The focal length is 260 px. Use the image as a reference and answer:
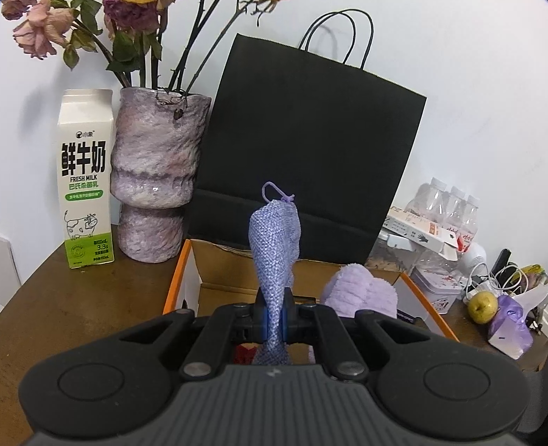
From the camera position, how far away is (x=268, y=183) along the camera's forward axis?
31.1 centimetres

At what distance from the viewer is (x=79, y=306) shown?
0.768 feet

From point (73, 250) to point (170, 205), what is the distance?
15.5 cm

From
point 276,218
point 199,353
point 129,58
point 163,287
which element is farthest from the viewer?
point 163,287

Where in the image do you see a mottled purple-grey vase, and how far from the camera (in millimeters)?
(153, 169), 280 millimeters

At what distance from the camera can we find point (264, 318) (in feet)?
0.34

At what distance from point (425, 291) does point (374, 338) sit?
0.41 m

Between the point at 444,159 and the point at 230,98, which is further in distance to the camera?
the point at 444,159

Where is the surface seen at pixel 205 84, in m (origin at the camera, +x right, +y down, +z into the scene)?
(-0.107, -0.216, 0.356)

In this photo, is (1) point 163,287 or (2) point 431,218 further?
(2) point 431,218

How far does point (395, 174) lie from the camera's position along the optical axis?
1.004ft

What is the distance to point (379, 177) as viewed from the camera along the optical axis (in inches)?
12.20

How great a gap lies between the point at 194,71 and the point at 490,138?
0.60 metres

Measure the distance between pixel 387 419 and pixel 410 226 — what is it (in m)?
0.36

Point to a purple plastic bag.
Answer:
(511, 316)

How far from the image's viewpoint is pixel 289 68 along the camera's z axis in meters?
0.27

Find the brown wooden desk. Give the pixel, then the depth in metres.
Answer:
(66, 310), 0.220 metres

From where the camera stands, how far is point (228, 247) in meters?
0.32

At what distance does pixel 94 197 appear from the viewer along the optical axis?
0.27m

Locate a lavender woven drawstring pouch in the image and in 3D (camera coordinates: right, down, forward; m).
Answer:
(276, 247), at (0.001, 0.012, 0.132)

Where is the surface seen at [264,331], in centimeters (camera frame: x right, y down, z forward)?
(-0.4, 4.4, 9.9)

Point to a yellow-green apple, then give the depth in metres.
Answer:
[482,306], 0.381 metres

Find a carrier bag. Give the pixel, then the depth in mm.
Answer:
[311,142], 297 mm
